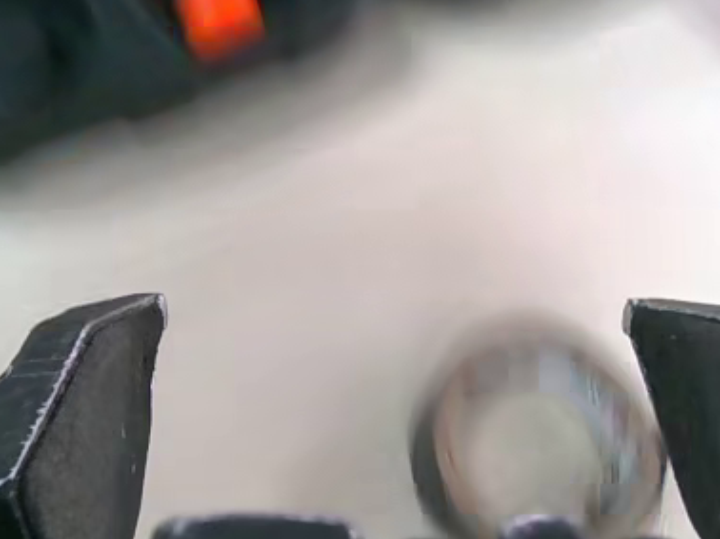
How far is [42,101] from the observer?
16.3 cm

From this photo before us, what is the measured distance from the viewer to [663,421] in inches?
3.81

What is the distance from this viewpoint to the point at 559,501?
0.496 feet

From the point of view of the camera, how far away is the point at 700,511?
0.284 feet

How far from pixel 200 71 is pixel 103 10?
27mm

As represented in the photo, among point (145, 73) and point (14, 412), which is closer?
point (14, 412)

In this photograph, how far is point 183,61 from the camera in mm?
173

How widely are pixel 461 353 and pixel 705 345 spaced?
8.7cm

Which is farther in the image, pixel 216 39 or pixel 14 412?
pixel 216 39

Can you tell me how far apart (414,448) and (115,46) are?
0.112 metres

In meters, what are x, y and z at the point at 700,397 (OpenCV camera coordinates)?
(0.039, 0.015, 0.087)

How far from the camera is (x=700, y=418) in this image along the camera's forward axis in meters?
0.087

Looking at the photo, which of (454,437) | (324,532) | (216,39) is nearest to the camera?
(324,532)

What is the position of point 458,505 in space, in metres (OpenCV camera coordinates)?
(0.019, 0.046, 0.144)

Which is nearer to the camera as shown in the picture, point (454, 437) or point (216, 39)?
point (454, 437)

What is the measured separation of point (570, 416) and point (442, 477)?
1.29 inches

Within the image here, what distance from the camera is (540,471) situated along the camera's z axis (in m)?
0.154

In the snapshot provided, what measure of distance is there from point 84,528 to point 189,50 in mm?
136

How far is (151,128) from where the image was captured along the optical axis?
18.9 centimetres

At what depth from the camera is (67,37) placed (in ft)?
0.572

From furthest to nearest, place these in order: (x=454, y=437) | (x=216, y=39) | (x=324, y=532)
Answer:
1. (x=216, y=39)
2. (x=454, y=437)
3. (x=324, y=532)

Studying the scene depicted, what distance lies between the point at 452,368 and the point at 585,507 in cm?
4.0

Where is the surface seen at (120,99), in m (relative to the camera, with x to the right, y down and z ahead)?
(-0.053, -0.038, 0.168)
